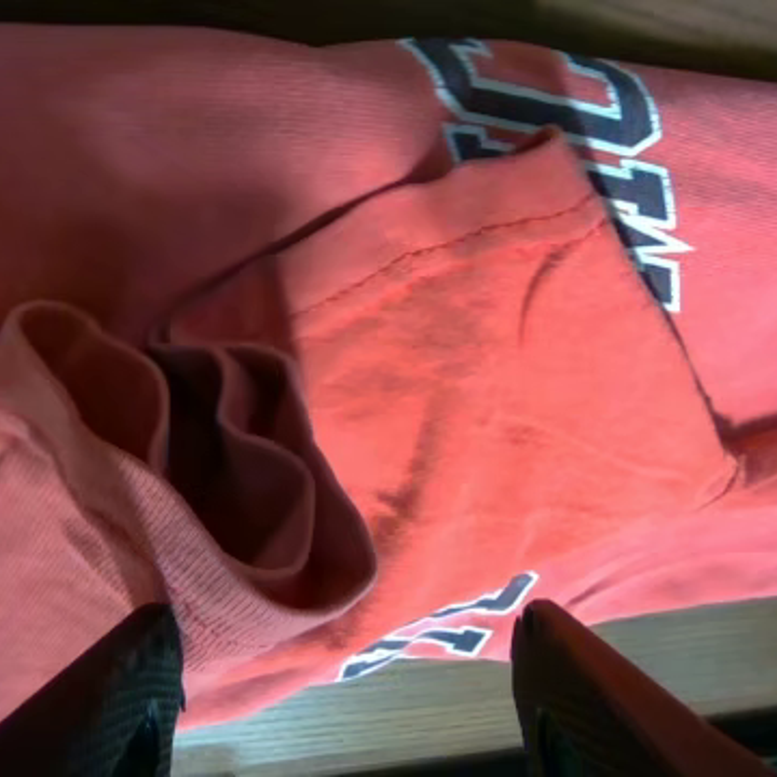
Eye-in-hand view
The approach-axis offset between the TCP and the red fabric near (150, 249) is 5.6 cm.
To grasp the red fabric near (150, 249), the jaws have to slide left.
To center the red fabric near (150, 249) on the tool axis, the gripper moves 3.6 cm left and 3.9 cm up.
